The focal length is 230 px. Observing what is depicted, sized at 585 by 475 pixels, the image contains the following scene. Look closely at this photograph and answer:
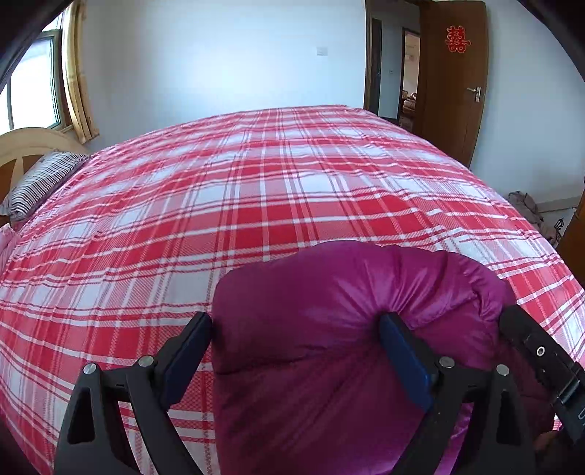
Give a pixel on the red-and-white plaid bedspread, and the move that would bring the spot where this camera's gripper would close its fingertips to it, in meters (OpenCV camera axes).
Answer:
(227, 205), offset (-0.109, -0.106, 0.218)

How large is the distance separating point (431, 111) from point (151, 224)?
2767 millimetres

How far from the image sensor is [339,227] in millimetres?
295

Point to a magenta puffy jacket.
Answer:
[329,329]

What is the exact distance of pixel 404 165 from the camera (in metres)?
0.45

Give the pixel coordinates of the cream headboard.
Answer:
[26, 143]

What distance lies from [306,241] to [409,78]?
443.1 cm

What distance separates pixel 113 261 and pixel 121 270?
34 millimetres

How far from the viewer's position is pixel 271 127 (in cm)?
71.8

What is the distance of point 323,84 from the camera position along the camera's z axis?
169.1 cm

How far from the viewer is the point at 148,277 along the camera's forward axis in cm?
24.2

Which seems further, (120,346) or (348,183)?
(348,183)

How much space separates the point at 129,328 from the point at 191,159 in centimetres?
48.8

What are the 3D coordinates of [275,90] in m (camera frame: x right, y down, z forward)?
(-0.169, -1.444, 1.673)

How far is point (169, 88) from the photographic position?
1425 millimetres

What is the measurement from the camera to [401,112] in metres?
3.33

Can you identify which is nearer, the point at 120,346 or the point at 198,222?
the point at 120,346

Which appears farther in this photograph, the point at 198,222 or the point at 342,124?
the point at 342,124

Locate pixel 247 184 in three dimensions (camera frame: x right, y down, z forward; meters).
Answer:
(-0.086, -0.119, 0.394)

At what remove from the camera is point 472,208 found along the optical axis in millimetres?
326
